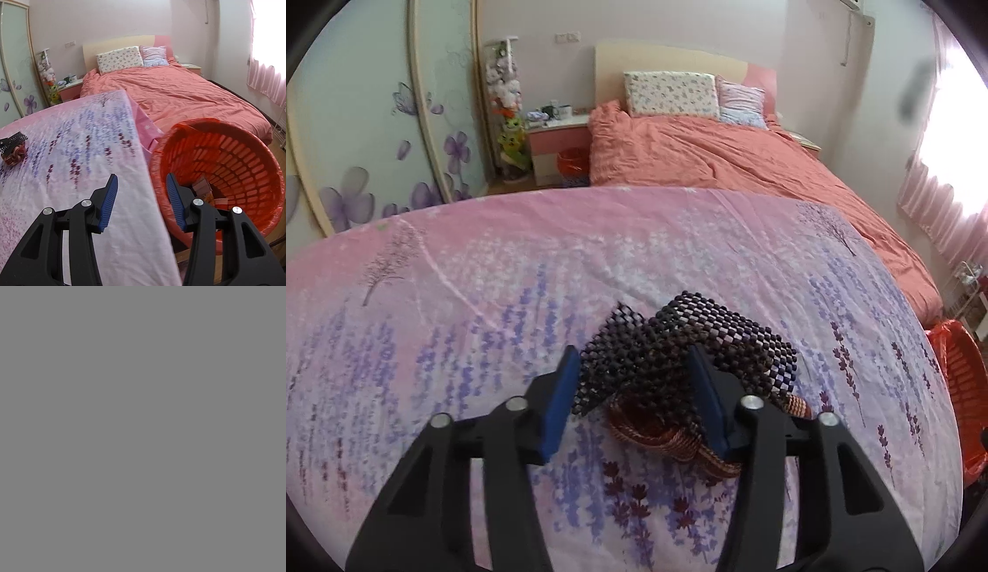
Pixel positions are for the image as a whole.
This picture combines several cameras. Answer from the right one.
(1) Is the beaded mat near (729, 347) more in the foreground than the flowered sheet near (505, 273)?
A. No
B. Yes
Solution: B
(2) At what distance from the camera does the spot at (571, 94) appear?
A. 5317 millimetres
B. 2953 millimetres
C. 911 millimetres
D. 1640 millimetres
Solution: D
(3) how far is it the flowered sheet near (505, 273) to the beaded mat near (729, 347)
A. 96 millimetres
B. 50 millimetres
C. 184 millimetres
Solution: C
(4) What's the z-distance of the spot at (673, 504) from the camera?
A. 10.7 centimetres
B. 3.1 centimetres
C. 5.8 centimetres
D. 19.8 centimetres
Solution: A
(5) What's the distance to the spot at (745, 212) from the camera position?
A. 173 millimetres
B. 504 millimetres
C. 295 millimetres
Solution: C
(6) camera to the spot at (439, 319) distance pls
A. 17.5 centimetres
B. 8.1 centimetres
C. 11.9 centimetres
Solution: A
